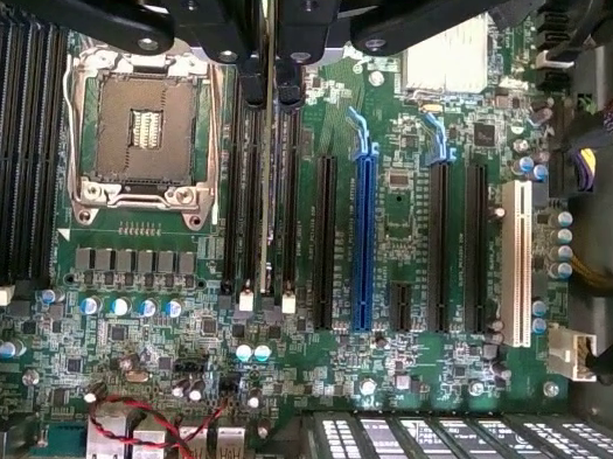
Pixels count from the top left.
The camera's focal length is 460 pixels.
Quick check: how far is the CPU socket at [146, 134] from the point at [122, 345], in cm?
10.8 cm.
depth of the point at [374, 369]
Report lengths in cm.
24.1 cm.
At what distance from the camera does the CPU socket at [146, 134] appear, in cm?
23.8 cm.
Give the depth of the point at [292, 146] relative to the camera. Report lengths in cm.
24.2 cm.
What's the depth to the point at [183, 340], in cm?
23.5 cm.
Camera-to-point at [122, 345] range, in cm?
23.4 cm.
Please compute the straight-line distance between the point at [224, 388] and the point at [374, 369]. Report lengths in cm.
7.8 cm.
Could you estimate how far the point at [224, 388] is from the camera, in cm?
21.8 cm.
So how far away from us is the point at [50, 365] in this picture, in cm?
23.1 cm.
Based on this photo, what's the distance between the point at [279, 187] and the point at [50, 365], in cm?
14.6 cm.
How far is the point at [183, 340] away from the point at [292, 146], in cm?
11.4 cm.
